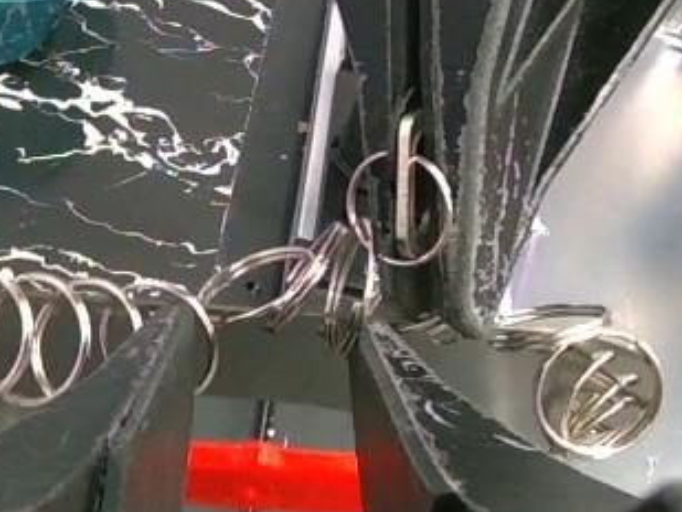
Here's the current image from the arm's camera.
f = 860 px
Q: Need depth of the spot at [665, 473] from the camera. Tell me briefly.
A: The spot at [665, 473] sits about 46.4 centimetres away.
Q: Compute the depth of the spot at [391, 303] in camera coordinates. Tell me briefly.
A: 14.1 centimetres from the camera.
Q: What depth would a depth sensor at the camera report for the spot at [493, 184]? Tell me briefly.
A: It's roughly 13.1 centimetres from the lens.
